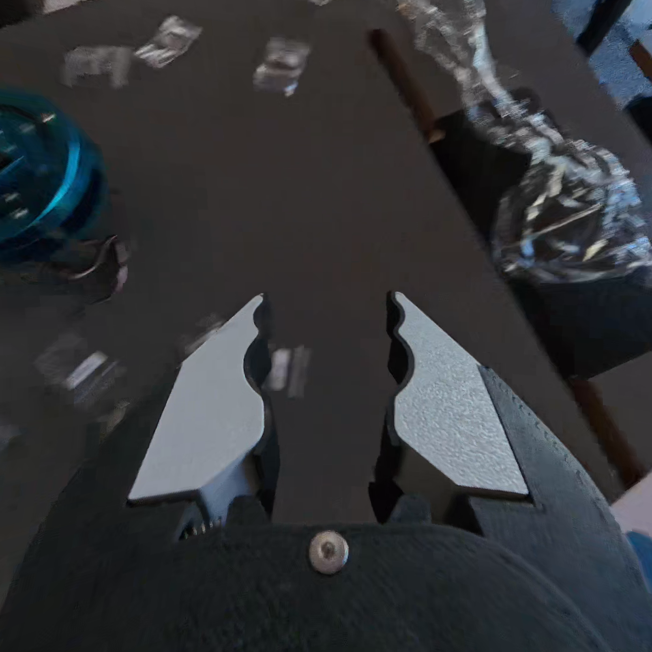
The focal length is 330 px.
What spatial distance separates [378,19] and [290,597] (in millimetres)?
439

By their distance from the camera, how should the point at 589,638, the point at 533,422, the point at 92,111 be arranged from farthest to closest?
1. the point at 92,111
2. the point at 533,422
3. the point at 589,638

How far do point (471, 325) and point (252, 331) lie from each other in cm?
20.5

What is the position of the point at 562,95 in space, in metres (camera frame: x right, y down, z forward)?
(0.219, -0.213, 0.294)

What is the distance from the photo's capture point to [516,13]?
0.314 meters

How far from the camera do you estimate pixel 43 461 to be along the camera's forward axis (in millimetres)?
252

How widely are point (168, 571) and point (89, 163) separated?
0.901 feet

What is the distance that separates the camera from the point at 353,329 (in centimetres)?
26.1

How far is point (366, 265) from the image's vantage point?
0.271 metres

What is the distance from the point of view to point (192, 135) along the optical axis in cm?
30.2

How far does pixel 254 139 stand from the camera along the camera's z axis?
299mm

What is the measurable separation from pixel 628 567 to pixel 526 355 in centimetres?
22.8

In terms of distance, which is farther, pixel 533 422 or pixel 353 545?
pixel 533 422

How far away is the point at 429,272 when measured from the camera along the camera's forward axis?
267mm

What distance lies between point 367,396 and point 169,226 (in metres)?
0.221

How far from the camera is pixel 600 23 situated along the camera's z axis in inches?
44.93

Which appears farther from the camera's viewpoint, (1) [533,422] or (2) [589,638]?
(1) [533,422]

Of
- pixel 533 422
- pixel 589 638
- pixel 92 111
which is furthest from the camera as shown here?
pixel 92 111

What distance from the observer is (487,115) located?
0.293 meters

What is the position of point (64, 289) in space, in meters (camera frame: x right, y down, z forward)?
(-0.217, -0.031, 0.279)

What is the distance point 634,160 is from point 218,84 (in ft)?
1.257

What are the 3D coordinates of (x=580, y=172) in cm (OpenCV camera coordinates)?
(22.3, -13.3, 27.8)
